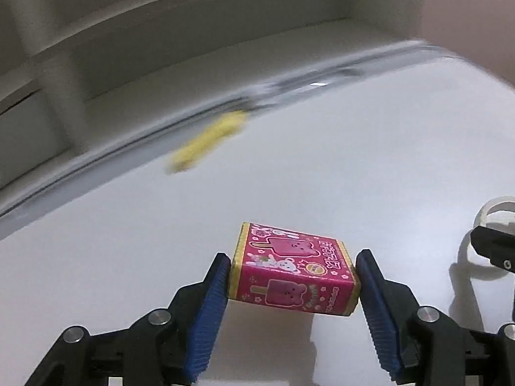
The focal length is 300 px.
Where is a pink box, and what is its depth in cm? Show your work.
Pixel: (294, 275)
Edges: (232, 259), (359, 284)
Apparent size = sqrt((359 - 232)^2 + (284 - 259)^2) = 129 px
Physical size ≈ 4.7 cm
Distance = focal length * physical size / apparent size = 300 * 4.7 / 129 = 10.9 cm
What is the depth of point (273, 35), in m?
0.422
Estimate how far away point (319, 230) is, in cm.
18.1
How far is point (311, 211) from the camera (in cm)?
19.2
